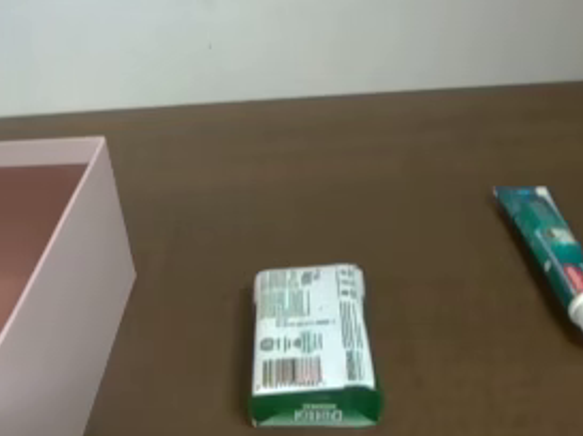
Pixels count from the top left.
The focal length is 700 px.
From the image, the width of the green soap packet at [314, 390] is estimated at 5.1 cm.
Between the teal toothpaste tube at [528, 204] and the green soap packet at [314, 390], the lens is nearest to the green soap packet.
